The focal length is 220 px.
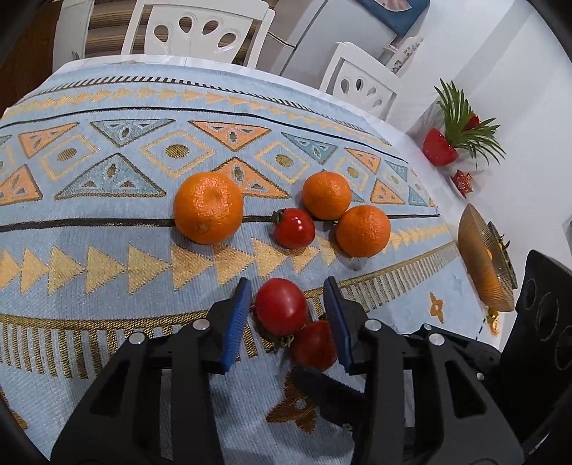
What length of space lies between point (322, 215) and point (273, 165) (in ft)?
0.215

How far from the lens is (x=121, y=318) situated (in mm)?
82

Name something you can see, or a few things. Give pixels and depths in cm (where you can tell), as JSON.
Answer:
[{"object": "patterned tablecloth", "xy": [107, 222], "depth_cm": 10.1}, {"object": "red pot", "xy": [440, 147], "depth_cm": 62.5}, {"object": "amber bowl", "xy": [483, 265]}]

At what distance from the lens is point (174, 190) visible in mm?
136

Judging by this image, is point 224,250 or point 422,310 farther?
point 422,310

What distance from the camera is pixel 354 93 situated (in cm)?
60.8

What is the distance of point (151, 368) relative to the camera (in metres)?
0.057

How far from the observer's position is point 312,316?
135mm

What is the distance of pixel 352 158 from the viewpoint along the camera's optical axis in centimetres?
27.6

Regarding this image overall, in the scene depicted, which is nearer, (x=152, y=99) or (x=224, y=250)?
(x=224, y=250)

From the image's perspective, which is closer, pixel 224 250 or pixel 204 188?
pixel 204 188

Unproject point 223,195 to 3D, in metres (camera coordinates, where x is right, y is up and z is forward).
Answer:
(-0.034, 0.018, 0.116)

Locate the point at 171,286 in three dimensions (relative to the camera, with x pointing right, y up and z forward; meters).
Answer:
(-0.062, -0.031, 0.105)

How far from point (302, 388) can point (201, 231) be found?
0.095m

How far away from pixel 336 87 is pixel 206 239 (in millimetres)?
664

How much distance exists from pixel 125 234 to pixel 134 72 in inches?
10.04

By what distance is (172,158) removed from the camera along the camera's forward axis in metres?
0.147

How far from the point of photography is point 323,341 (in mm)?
104
